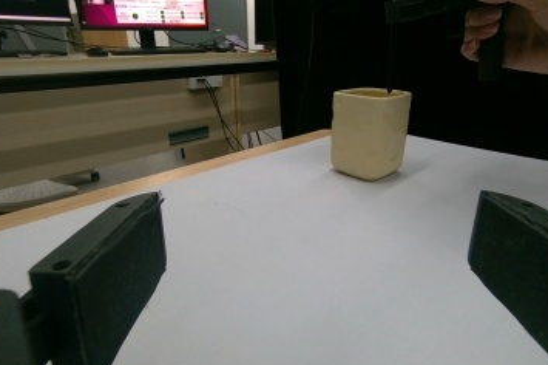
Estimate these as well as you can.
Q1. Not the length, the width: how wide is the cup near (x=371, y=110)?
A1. Approximately 94 millimeters.

